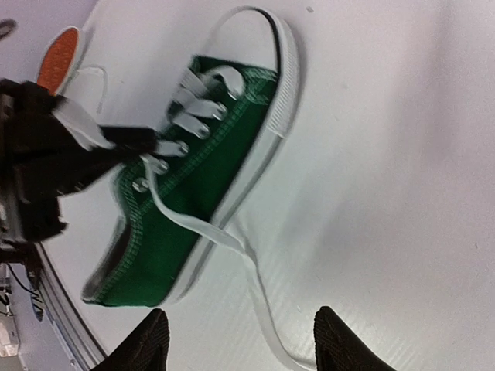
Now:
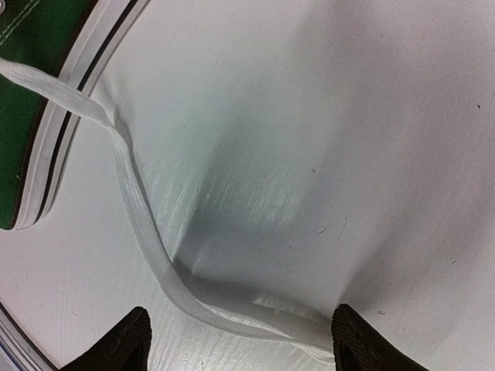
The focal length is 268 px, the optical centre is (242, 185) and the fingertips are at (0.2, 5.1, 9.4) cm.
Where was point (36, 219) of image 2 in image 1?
[175, 301]
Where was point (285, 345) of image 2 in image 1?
out of view
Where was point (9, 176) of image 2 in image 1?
[165, 276]
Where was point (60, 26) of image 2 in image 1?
[209, 188]
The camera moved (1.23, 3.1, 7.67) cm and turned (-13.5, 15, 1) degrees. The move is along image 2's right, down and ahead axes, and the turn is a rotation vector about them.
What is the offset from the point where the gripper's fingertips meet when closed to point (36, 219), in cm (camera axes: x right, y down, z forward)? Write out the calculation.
Match in image 1: (175, 301)
Lens distortion: too large to triangulate
Depth ≈ 12.5 cm
Right of the camera ≈ -12.1 cm
Down from the camera ≈ 2.0 cm
Offset = (right, down, depth) − fingertips = (-12.1, 2.0, 12.5) − (0.2, 5.1, 9.4) = (-12.3, -3.1, 3.1) cm
Between the fingers? no
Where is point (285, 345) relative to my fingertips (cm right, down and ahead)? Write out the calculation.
Match in image 1: out of view, so can't triangulate
Depth ≈ 10.5 cm
Right of the camera ≈ 2.0 cm
Down from the camera ≈ 7.2 cm
Offset = (right, down, depth) − fingertips = (2.0, 7.2, 10.5) − (0.2, 5.1, 9.4) = (1.8, 2.1, 1.1) cm
Between the fingers? no
